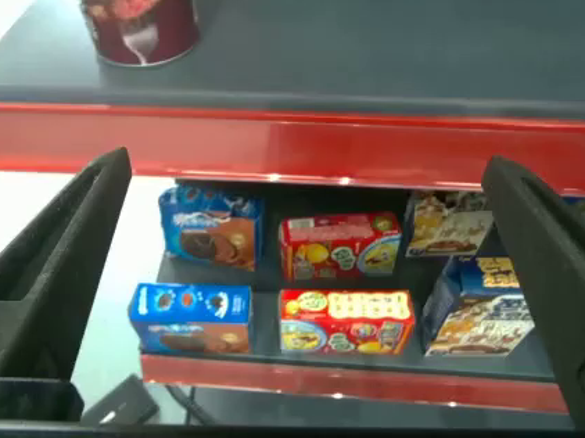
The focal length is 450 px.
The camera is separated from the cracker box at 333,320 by 49.9 cm.
